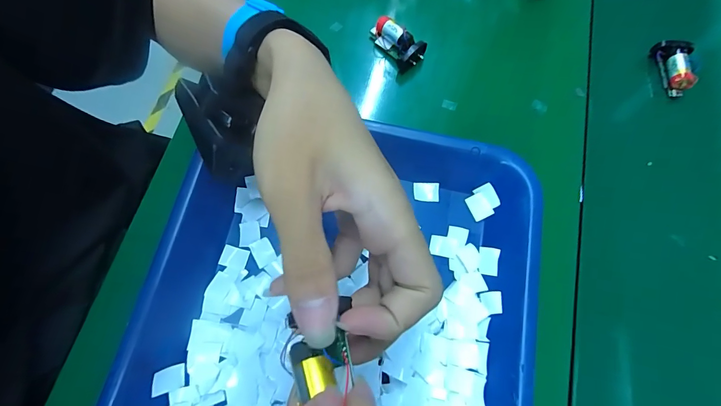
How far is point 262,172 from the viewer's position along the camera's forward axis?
0.506 feet

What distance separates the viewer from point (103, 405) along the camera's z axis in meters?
0.210

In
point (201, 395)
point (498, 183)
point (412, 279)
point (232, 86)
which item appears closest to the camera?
point (412, 279)

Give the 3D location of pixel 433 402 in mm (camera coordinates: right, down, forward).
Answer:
(47, 130, 233)

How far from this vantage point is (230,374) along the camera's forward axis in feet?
0.784

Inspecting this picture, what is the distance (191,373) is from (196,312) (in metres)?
0.039

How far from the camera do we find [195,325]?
247 millimetres

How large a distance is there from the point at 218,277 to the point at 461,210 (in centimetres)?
19.5

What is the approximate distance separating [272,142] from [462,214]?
18.3 centimetres

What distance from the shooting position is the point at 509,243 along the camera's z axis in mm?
260

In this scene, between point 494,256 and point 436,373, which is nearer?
point 436,373

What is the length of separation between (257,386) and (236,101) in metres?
0.181

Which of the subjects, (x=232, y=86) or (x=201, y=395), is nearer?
(x=232, y=86)

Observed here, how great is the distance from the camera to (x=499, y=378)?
0.747 feet

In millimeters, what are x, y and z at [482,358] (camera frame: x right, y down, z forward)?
(83, 106, 243)

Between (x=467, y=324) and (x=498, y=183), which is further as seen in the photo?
(x=498, y=183)

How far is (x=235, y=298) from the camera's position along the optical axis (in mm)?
257

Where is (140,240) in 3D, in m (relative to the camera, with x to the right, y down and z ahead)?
(-0.169, 0.029, 0.274)

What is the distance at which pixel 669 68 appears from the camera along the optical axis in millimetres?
331

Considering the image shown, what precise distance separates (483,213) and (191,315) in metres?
0.228

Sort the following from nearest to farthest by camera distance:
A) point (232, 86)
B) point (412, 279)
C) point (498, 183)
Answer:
point (412, 279) → point (232, 86) → point (498, 183)

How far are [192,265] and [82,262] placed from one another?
4.06 inches

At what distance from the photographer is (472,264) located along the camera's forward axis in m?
0.270
